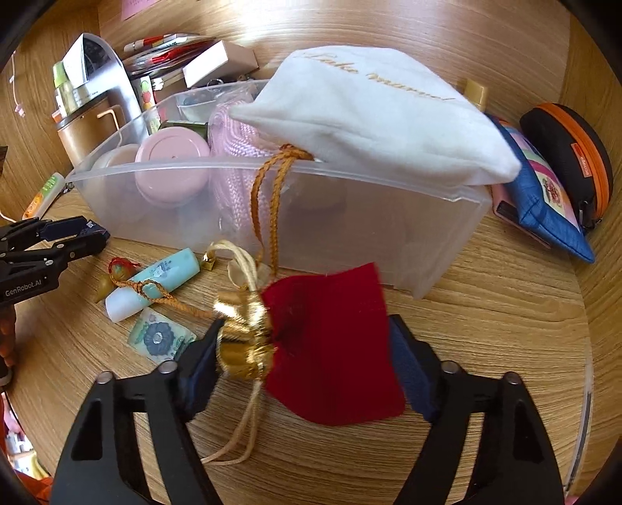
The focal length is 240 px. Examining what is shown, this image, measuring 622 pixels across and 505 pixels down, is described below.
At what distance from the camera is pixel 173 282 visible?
0.410ft

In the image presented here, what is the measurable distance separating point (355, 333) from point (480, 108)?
0.269m

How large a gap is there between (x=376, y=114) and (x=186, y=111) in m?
0.248

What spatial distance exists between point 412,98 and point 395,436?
0.148m

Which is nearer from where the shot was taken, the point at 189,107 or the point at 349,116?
the point at 349,116

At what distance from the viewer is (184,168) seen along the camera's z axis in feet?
0.282

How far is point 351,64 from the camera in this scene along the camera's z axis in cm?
8.1

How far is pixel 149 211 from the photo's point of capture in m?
0.119

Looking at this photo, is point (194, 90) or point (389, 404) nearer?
point (389, 404)

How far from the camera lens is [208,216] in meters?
0.113

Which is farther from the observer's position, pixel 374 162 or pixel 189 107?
pixel 189 107

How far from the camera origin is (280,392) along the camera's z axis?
92mm

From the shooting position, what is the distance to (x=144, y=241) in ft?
0.500

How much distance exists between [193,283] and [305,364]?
0.087m

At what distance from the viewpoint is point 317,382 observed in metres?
0.092

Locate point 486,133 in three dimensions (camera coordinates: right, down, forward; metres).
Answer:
(0.062, -0.043, 0.057)

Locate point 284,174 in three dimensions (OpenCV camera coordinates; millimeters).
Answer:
(-8, -30, 81)

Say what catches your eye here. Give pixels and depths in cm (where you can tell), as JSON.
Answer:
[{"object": "red velvet pouch", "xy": [330, 349], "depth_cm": 9.6}, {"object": "clear plastic bin", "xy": [350, 225]}, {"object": "white drawstring bag", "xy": [369, 112], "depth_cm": 7.1}]
